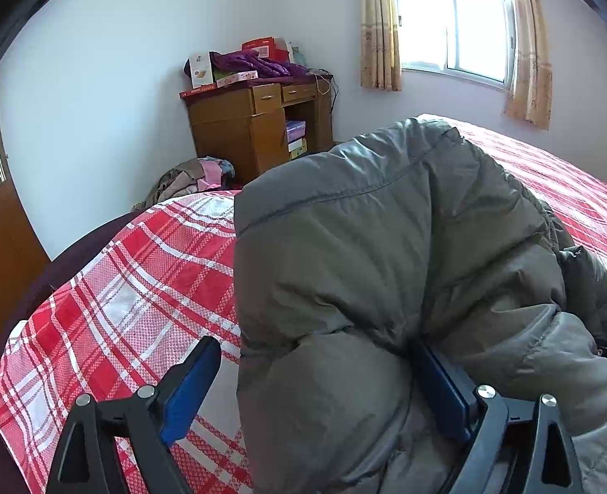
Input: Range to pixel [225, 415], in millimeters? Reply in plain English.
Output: The photo places pixel [225, 415] at a depth of 119 mm.
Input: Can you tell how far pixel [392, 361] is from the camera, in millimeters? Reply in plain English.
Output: The photo places pixel [392, 361] at a depth of 94 mm.
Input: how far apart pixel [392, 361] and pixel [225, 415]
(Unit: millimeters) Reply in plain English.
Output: Pixel [225, 415] lies at a distance from pixel [392, 361] of about 100 mm.
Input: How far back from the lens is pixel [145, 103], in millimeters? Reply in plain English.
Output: From the lens, pixel [145, 103] is about 1141 mm away.
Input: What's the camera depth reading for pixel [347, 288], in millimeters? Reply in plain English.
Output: The distance between the camera and pixel [347, 288] comes out to 94 mm.
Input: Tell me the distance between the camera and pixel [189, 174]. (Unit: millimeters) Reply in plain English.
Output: Relative to the camera, pixel [189, 174] sits at a depth of 1320 mm.
